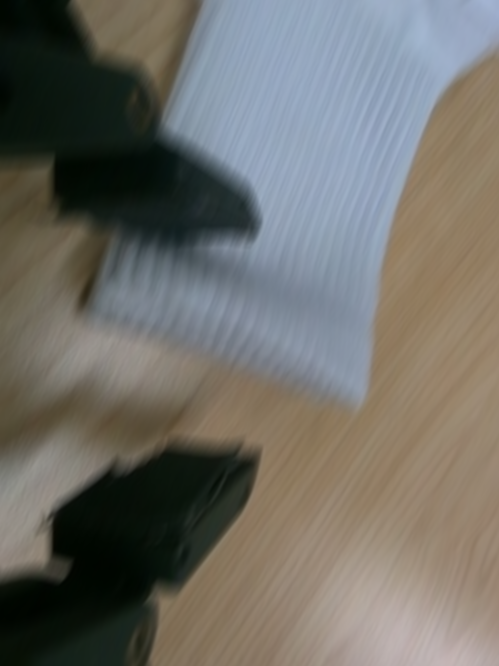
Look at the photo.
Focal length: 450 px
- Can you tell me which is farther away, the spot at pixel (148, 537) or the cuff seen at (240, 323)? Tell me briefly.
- The cuff seen at (240, 323) is the farther one.
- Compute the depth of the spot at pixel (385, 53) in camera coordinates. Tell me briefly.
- Looks like 12.3 cm.
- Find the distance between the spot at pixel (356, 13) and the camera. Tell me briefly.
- Close to 11.9 cm.
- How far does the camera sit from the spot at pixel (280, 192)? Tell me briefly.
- 11.7 cm or so.
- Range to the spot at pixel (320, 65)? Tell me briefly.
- About 11.8 cm.
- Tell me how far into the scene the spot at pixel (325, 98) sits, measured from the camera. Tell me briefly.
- It's about 11.9 cm away.
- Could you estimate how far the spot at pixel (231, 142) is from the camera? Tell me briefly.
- 10.8 cm, roughly.
